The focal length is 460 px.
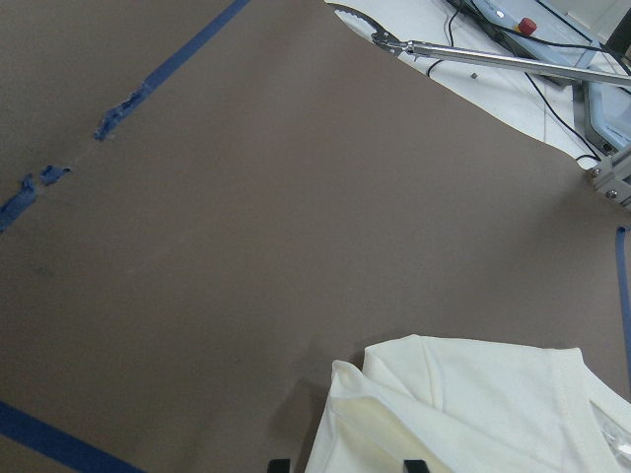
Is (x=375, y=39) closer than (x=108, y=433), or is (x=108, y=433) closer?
(x=108, y=433)

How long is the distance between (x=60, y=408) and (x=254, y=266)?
0.375ft

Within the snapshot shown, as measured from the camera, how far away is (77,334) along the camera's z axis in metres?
0.208

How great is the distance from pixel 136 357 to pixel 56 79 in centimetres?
18.1

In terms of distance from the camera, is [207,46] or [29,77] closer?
[29,77]

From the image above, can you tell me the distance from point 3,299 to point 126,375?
65mm

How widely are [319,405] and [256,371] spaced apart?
3.7cm

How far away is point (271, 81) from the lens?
13.78 inches

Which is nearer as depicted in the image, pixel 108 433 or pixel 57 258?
pixel 108 433

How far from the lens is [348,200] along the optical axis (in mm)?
315

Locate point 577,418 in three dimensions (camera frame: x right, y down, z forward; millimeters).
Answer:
(165, 113, 289)

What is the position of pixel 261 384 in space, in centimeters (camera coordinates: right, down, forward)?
(-2.7, 7.2, 22.7)

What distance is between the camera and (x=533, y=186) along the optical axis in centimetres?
40.8

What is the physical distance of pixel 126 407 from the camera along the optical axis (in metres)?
0.200

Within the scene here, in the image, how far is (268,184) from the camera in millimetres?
296

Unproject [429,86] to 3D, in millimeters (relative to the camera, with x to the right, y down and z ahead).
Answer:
(107, -144, 431)

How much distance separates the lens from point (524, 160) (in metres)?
0.424

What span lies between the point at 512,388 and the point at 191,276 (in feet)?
0.670

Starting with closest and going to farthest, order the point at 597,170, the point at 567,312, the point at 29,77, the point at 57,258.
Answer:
1. the point at 57,258
2. the point at 29,77
3. the point at 567,312
4. the point at 597,170

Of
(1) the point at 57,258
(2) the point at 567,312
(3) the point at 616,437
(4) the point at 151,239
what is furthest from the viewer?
(2) the point at 567,312

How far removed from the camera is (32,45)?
0.283m

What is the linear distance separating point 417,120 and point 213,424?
0.295m

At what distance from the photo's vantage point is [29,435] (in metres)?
0.181
